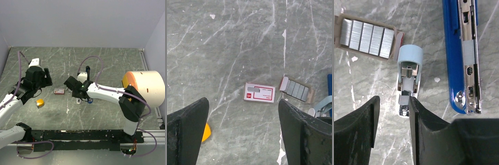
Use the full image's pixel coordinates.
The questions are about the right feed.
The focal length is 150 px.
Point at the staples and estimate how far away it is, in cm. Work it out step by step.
Location: (365, 37)
Edge pixels: (364, 51), (368, 23)
Span in pixels = √((368 − 364)² + (51 − 23)²) = 28 px
True span ≈ 3.4 cm
Depth = focal length × true span ÷ span in pixels = 150 × 3.4 ÷ 28 = 18.2 cm
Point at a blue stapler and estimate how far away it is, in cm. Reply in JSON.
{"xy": [461, 55], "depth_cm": 17.1}
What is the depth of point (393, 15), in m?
0.181
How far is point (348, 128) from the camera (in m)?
0.072
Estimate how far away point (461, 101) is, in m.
0.188
